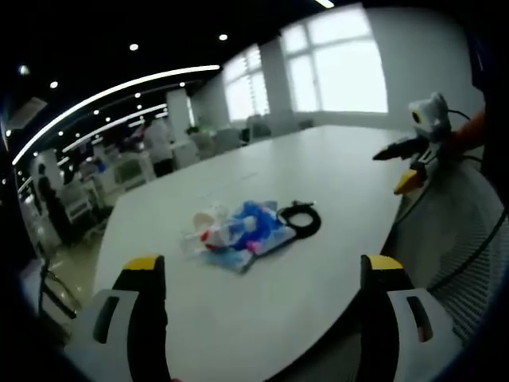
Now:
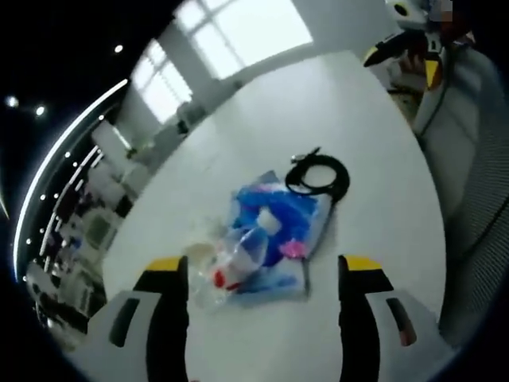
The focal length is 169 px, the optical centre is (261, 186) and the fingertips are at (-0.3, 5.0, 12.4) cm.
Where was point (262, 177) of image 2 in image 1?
[267, 202]
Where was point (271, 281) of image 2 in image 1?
[231, 256]
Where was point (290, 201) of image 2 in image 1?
[269, 221]
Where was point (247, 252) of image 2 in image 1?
[229, 232]
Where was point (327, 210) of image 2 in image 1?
[287, 237]
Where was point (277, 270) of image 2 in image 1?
[238, 253]
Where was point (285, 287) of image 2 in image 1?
[234, 262]
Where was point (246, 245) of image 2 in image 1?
[230, 228]
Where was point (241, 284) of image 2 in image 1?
[215, 248]
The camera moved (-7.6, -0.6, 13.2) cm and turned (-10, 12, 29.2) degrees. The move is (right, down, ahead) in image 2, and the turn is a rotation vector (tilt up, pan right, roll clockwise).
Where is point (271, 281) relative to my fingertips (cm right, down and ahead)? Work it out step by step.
Same point in image 1: (231, 256)
Lens distortion: large, but it has little effect on this depth
Without the rotation = (231, 256) rotated by (10, -12, -29.2) degrees = (228, 241)
Shift in x = 228 - 271 = -43 px
Pixels from centre = 228 - 261 = -33 px
Depth = (focal length * move right - pixels from centre * move ahead) / shift = (169 * (-7.6) - (-33) * 13.2) / (-43) = (-1284.4 - (-435.6)) / (-43) = -848.8 / (-43) = 19.7 cm
Right of the camera ~ 1.3 cm
Down from the camera ~ 12.4 cm
From the fingertips = (right, down, depth) - fingertips = (1.3, 12.4, 19.7) - (-0.3, 5.0, 12.4) = (1.6, 7.4, 7.3) cm
Between the fingers? no
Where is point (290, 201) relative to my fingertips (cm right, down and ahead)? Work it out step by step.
Same point in image 1: (269, 221)
Lens distortion: small
Without the rotation = (269, 221) rotated by (10, -12, -29.2) degrees = (244, 193)
Shift in x = 244 - 290 = -46 px
Pixels from centre = 244 - 261 = -17 px
Depth = (focal length * move right - pixels from centre * move ahead) / shift = (169 * (-7.6) - (-17) * 13.2) / (-46) = (-1284.4 - (-224.4)) / (-46) = -1060 / (-46) = 23.0 cm
Right of the camera = (x - centre x) * depth / focal length = (290 - 261) * 23.0 / 169 = 3.9 cm
Down from the camera = (y - centre y) * depth / focal length = (201 - 186) * 23.0 / 169 = 2.0 cm
From the fingertips = (right, down, depth) - fingertips = (3.9, 2.0, 23.0) - (-0.3, 5.0, 12.4) = (4.2, -3.0, 10.6) cm
Between the fingers? no
